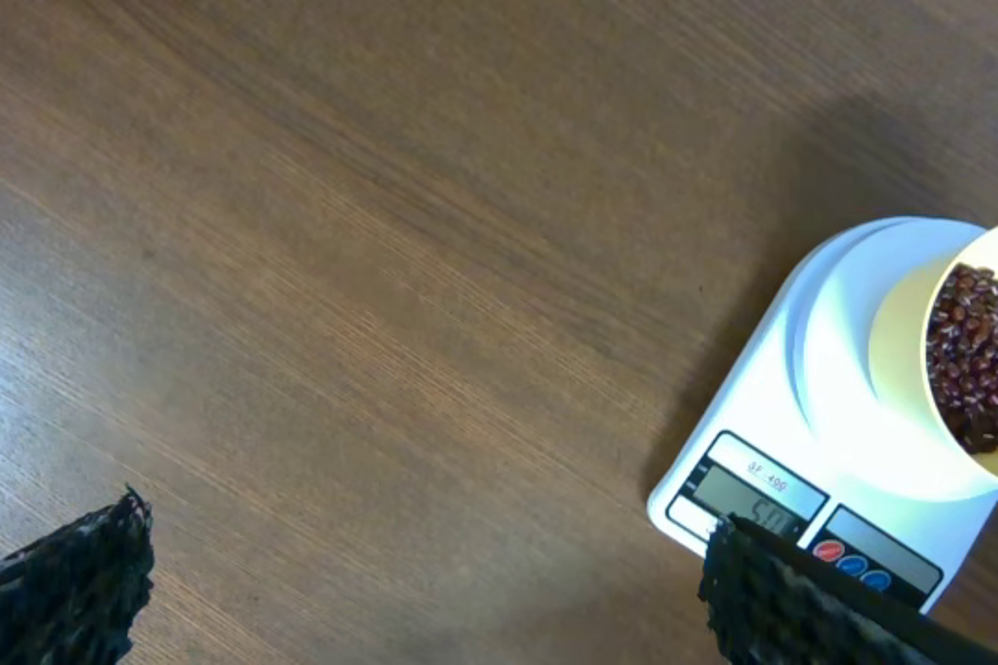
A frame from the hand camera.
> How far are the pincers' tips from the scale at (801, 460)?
0.285 metres
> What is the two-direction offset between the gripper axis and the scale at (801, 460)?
0.187 metres to the right and 0.122 metres down
